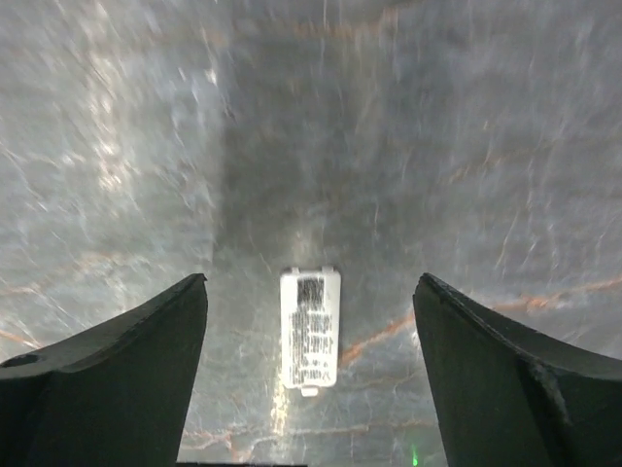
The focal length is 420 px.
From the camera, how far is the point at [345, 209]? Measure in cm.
15.4

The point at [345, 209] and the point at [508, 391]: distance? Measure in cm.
9.0

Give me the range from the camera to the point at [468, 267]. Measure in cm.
17.1

